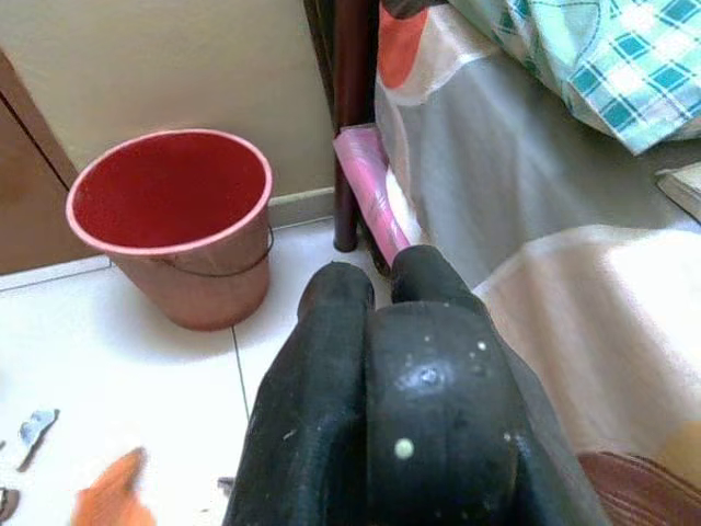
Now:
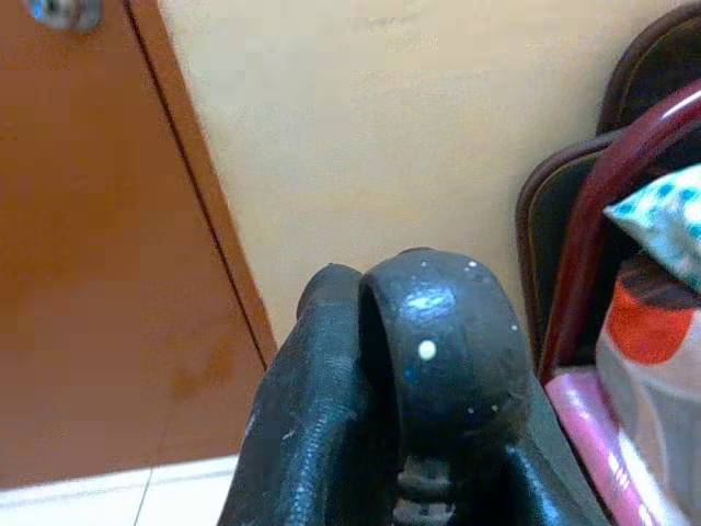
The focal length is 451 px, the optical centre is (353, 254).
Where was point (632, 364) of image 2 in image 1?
[390, 91]
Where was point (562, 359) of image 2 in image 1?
[350, 121]
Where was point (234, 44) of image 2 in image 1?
out of view
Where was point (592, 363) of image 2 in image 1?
[376, 119]
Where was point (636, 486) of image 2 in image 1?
[391, 206]
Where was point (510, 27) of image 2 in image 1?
out of view
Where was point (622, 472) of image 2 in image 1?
[383, 199]
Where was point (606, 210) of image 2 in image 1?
out of view
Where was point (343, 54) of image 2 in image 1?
out of view
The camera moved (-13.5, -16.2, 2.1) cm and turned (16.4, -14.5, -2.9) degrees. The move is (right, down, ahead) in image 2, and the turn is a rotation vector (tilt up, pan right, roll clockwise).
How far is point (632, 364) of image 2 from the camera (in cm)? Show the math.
Same point in image 1: (390, 91)
Lens distortion: small
With the camera's turn undone = (390, 91) rotated by (-16.4, 14.5, 2.9) degrees = (510, 227)
Shift in y = 227 - 364 = -137 px
Pixels from centre = 227 - 254 = -27 px
Depth = (focal length × move down - pixels from centre × move ahead) / shift = (451 × (-16.2) - (-27) × 2.1) / (-137) = (-7306.2 - (-56.7)) / (-137) = -7249.5 / (-137) = 52.9 cm
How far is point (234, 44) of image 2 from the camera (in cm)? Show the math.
Same point in image 1: out of view, so can't triangulate
Depth by eye ≈ 52.7 cm
